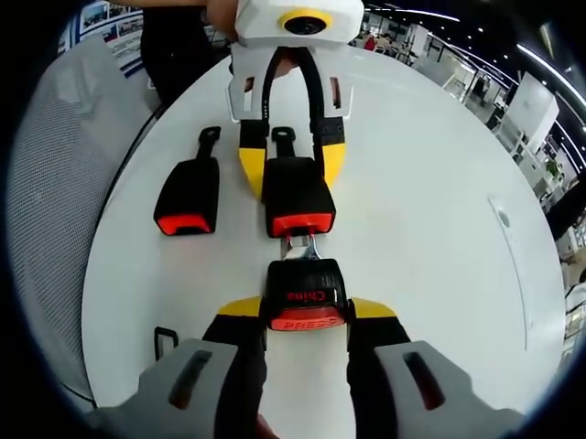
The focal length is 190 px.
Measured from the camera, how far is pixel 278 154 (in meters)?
0.193

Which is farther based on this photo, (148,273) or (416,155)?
(416,155)

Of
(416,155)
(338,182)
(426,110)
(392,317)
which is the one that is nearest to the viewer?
(392,317)

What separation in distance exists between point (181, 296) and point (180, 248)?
4.2 centimetres

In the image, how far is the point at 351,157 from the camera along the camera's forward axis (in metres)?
0.220

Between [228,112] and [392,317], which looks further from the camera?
[228,112]

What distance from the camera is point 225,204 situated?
170 mm

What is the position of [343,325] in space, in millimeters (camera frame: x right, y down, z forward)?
(32, 79, 125)

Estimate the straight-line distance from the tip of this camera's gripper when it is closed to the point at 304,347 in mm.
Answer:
32

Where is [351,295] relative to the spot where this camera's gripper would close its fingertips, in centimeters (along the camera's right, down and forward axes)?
(3.6, -0.1, 1.3)

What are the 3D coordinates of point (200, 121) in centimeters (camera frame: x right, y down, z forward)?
(-15.4, -14.9, 24.3)

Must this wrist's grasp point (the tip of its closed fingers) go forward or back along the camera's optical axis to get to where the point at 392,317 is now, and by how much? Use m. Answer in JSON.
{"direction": "back", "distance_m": 0.048}

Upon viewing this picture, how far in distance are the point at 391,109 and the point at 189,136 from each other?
0.361m

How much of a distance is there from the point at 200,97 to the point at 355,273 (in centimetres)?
39.4

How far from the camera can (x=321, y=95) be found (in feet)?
0.410

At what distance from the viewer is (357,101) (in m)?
0.302

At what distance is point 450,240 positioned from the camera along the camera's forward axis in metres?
0.180

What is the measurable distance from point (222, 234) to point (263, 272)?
48 millimetres

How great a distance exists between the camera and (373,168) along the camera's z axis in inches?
8.55

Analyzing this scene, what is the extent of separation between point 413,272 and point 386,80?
55.6cm

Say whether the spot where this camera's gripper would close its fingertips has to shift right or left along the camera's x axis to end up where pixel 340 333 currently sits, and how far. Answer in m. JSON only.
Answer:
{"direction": "right", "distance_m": 0.025}

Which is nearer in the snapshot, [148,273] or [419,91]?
[148,273]

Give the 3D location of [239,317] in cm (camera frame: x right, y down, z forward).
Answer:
(-2.9, 4.9, 8.2)

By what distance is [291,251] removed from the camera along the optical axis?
0.467 ft

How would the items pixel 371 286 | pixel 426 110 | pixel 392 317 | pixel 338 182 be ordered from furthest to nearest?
pixel 426 110, pixel 338 182, pixel 371 286, pixel 392 317

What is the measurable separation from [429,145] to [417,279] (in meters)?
0.248

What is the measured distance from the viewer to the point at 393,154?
9.30 inches
